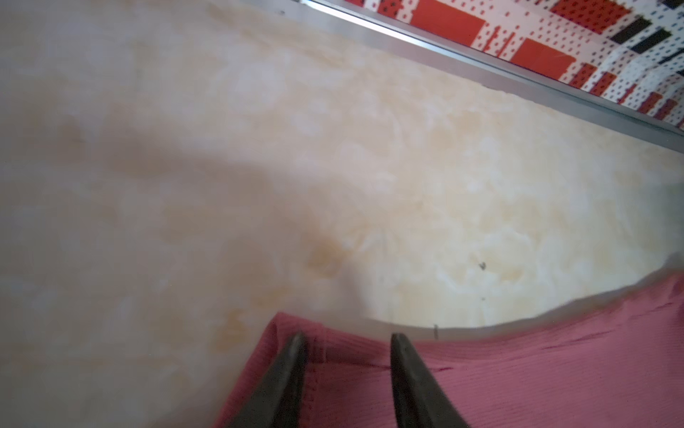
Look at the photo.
Query: How much is the distance from the point at (434, 191) to the point at (123, 399)?
1. 7.4 centimetres
2. 34.2 centimetres
3. 16.0 centimetres
Result: 3.
Query: Please give distance of the point at (93, 358) from the point at (560, 218).
1. 16.8 centimetres
2. 25.9 centimetres
Result: 2.
Query: When you look at this photo, can you tell me which of the two, the point at (531, 31) or the point at (123, 399), is positioned farther away from the camera that took it?
1. the point at (123, 399)
2. the point at (531, 31)
Result: 2.
